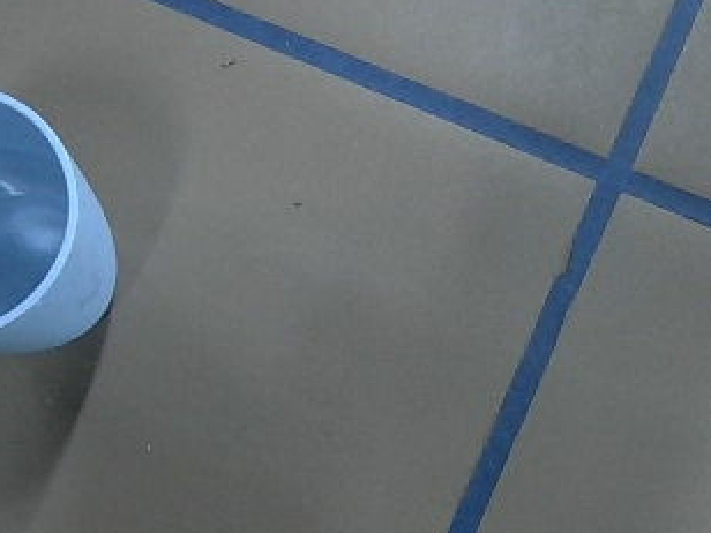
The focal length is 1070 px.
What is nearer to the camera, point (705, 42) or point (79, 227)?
point (79, 227)

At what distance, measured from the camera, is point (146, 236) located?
0.422 meters

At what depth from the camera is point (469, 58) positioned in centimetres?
43.5

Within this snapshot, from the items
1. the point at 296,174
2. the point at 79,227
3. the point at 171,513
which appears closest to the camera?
the point at 79,227

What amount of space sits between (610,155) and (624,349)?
7.7 cm

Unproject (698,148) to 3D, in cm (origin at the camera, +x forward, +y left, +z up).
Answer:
(42.7, -13.4, 4.6)

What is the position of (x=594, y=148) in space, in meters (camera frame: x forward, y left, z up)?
(0.428, -0.094, 0.046)

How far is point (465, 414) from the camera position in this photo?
1.336 ft

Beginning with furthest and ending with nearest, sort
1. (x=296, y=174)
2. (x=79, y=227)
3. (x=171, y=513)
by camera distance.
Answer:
(x=296, y=174) > (x=171, y=513) > (x=79, y=227)

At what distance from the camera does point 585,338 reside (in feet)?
1.355

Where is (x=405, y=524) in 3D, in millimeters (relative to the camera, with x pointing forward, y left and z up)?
(399, -19, -98)

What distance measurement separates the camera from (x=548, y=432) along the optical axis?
0.406m

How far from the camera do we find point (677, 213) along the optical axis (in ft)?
1.386

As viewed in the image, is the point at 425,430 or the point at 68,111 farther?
the point at 68,111

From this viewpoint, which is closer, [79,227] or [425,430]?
[79,227]

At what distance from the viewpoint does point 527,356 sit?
41.2 centimetres

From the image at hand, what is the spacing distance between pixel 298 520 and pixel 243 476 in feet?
0.089

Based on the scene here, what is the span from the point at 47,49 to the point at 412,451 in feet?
0.717

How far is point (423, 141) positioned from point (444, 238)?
4.0 centimetres

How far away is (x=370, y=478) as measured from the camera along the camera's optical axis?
1.321 ft

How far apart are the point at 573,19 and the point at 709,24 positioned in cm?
5.4

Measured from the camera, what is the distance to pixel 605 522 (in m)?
0.399

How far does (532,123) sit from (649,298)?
83mm
